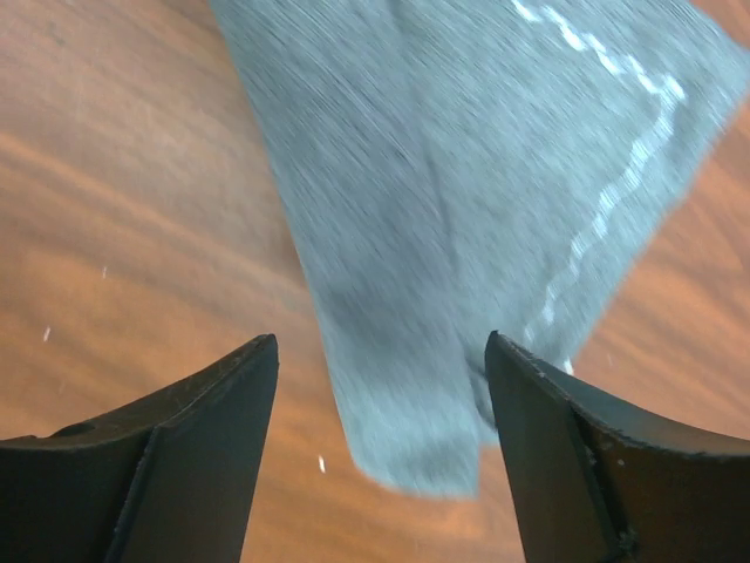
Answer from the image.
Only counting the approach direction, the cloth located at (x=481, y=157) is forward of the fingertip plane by 8 centimeters.
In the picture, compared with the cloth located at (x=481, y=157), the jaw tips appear lower.
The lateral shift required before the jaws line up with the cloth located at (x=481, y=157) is 4 centimeters right.
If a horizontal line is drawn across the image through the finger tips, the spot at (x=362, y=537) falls below it.
